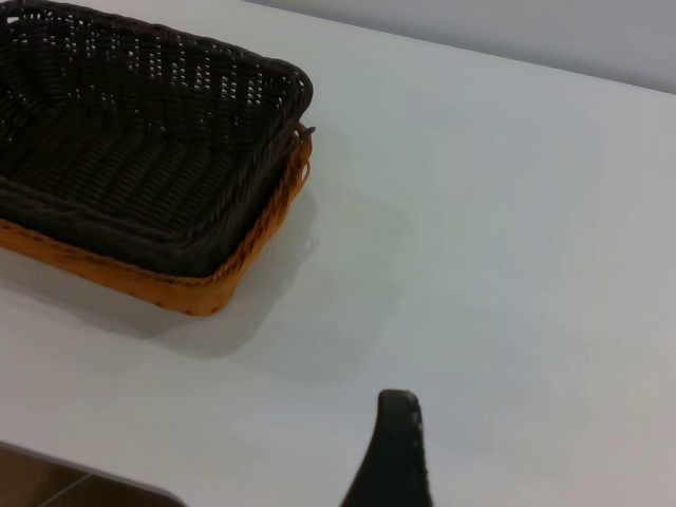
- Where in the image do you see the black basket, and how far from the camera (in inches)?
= 127,137, 25 inches
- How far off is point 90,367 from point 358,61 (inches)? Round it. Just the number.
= 17
